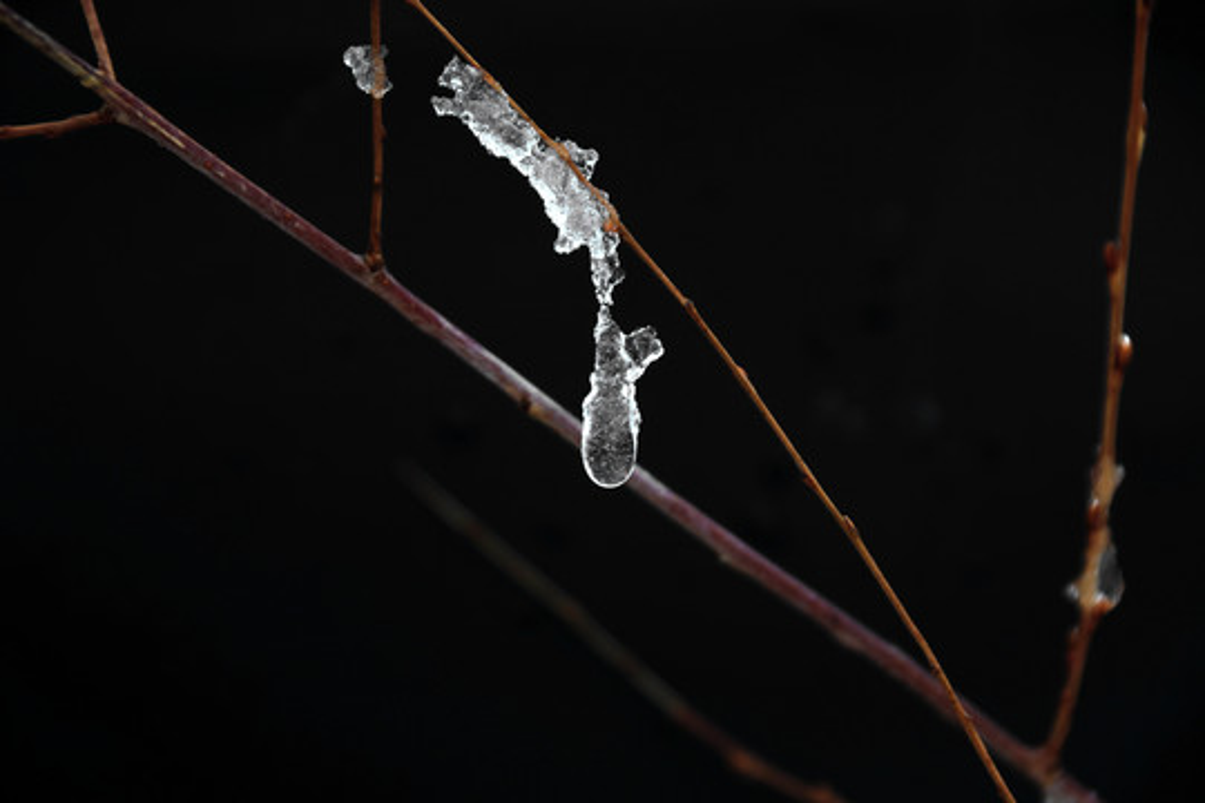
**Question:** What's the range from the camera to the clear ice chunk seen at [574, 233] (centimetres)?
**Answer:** Approx. 15.7cm

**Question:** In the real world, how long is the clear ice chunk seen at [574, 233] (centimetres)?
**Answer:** Approx. 6.2cm

